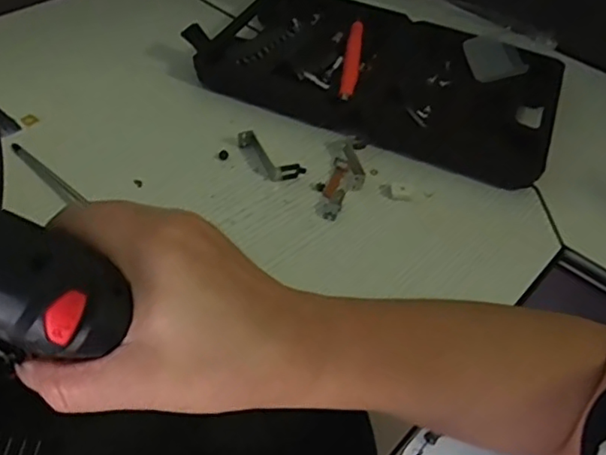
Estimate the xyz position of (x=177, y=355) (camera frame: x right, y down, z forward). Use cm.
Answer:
(-4.5, 4.6, 21.2)

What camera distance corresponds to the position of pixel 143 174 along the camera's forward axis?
493 millimetres

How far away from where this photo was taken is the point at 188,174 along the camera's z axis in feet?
1.64

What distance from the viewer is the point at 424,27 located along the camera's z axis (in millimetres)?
667

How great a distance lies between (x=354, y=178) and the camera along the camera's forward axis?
1.658ft

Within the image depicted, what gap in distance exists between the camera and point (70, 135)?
517 millimetres

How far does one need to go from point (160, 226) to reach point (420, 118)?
0.41 m

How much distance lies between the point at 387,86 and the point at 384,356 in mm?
383

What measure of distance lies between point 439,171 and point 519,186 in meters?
0.07

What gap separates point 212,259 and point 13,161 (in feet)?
1.10

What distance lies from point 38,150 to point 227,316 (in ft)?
1.16

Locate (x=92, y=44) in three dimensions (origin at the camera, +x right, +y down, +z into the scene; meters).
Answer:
(-0.223, -0.193, 0.618)

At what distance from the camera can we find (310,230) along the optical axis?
47.8cm

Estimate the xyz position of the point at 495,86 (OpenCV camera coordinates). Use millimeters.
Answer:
(194, -142, 610)

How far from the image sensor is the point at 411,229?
1.627 feet

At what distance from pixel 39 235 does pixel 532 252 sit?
1.326 ft

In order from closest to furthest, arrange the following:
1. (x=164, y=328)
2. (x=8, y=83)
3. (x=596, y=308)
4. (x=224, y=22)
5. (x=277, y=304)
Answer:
(x=164, y=328) < (x=277, y=304) < (x=596, y=308) < (x=8, y=83) < (x=224, y=22)

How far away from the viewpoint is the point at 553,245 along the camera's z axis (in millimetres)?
495

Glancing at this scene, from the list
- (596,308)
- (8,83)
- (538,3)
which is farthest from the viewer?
(538,3)

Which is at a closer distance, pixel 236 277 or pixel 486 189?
pixel 236 277

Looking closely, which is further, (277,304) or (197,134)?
(197,134)

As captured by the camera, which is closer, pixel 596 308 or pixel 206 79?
pixel 596 308

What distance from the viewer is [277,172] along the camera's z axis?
501 mm
